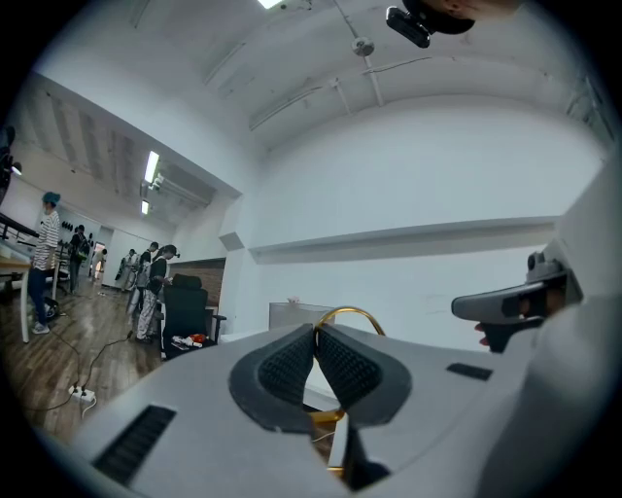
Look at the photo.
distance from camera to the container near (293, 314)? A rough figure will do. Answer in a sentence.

Its depth is about 0.7 m.

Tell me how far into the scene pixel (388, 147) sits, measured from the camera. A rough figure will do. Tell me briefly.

Close to 1.0 m.

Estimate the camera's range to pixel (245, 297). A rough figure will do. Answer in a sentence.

It's about 1.4 m away.

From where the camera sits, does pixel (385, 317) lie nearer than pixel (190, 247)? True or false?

true

